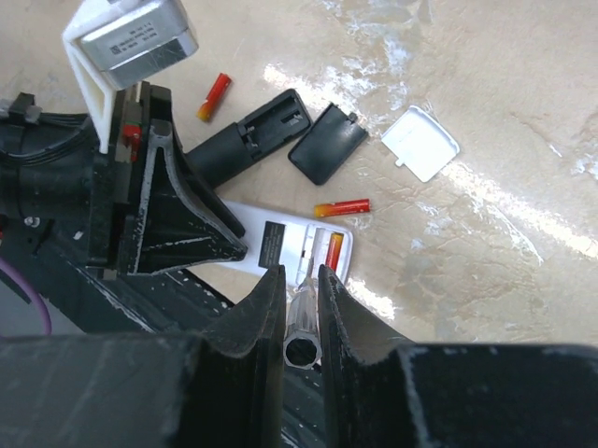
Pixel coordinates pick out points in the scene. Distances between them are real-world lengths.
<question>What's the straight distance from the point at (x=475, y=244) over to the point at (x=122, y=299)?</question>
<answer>12.2 inches</answer>
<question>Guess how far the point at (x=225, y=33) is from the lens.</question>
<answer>12.5 inches</answer>
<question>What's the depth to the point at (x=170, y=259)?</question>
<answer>9.6 inches</answer>
